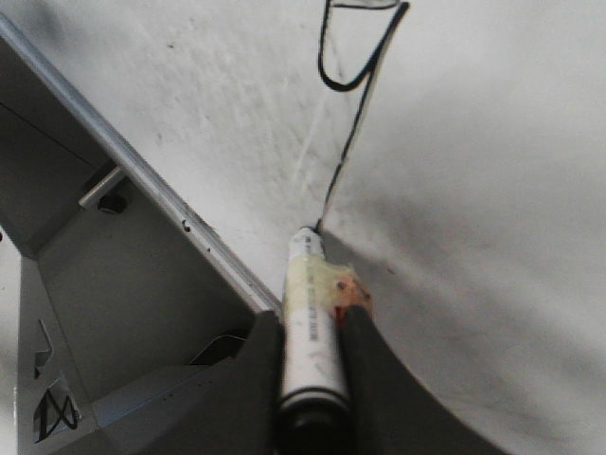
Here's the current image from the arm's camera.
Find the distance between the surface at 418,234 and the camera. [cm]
roughly 17.7 cm
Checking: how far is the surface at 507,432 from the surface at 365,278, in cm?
roughly 7.9 cm
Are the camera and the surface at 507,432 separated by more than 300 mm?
no
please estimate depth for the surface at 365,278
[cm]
roughly 20.3 cm
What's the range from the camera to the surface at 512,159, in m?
roughly 0.145 m
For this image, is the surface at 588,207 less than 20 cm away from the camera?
yes
